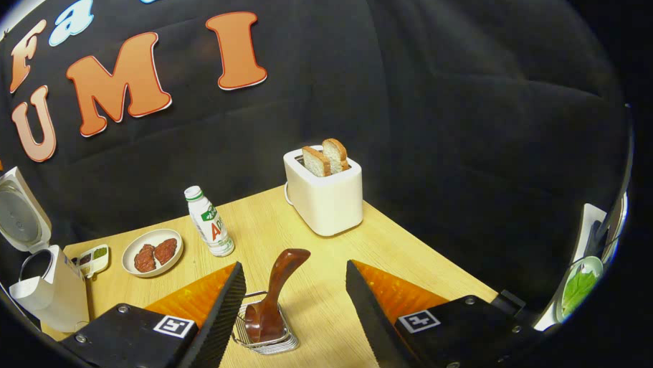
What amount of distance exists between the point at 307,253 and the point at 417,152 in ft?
2.47

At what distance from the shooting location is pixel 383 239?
1.612 ft

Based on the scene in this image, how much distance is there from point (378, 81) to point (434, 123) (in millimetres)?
326

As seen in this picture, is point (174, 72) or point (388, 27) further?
point (388, 27)

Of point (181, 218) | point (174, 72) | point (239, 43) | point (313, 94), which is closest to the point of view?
point (174, 72)

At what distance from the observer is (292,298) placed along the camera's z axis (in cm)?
37.4

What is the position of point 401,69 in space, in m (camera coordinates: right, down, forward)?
(0.300, -0.471, 0.738)

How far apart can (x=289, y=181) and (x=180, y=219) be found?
0.42m

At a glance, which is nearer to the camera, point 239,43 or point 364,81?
point 239,43

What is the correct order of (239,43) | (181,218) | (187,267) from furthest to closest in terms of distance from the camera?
1. (181,218)
2. (239,43)
3. (187,267)

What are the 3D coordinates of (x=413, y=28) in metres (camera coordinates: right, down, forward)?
(0.337, -0.589, 0.583)

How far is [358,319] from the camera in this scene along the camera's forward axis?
0.32 meters

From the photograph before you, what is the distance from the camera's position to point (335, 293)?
0.38 meters

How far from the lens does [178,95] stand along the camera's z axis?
552 millimetres

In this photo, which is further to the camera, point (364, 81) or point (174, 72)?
point (364, 81)

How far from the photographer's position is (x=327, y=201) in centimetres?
46.0

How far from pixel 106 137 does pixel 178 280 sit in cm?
57.0

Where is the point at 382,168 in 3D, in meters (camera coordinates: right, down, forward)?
(0.269, -0.077, 1.075)

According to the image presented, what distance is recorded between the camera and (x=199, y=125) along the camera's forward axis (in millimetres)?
632

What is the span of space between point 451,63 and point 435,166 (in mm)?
417

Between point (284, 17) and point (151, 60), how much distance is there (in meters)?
0.48

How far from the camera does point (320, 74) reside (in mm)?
747

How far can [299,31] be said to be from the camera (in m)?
0.63
